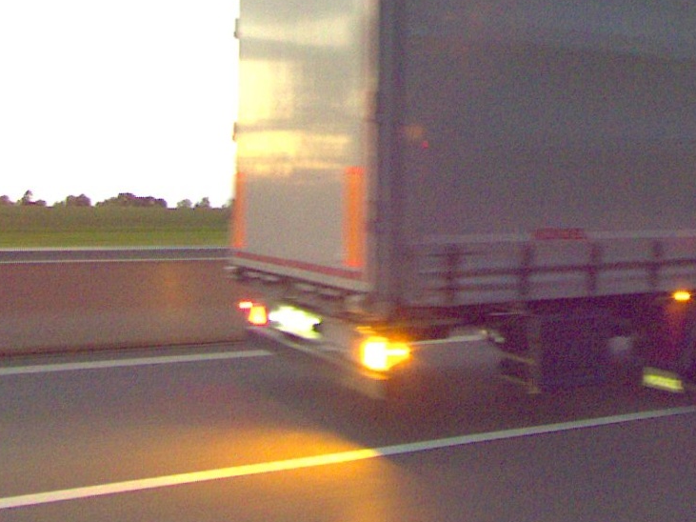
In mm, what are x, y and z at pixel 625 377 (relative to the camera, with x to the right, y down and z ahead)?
(1883, 760, 6269)

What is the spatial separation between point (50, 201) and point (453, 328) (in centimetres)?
280

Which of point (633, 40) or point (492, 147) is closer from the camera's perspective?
point (492, 147)

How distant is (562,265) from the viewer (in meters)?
5.88

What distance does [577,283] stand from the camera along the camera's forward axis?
5.93m

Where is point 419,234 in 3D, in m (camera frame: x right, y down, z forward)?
(0.43, -0.15, 5.47)

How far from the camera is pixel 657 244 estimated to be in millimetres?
6215

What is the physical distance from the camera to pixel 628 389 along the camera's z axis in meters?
6.59

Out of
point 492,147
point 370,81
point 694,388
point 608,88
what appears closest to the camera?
point 370,81

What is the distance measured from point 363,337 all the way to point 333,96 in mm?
1322

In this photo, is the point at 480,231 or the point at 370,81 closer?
the point at 370,81

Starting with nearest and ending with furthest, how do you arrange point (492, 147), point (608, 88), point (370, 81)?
point (370, 81)
point (492, 147)
point (608, 88)

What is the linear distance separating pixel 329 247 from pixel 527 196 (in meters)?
1.36

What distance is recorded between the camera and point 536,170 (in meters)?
5.79

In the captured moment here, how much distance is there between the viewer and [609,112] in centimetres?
604

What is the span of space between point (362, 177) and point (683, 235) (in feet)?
8.08

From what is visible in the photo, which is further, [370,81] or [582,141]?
[582,141]

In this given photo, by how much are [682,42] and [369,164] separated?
2543mm

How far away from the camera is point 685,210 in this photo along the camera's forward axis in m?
6.39

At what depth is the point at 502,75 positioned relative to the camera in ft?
18.7

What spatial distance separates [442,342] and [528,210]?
97cm

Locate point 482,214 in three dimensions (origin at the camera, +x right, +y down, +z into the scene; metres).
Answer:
(0.83, -0.27, 5.66)

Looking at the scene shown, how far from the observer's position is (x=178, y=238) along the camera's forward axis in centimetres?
487
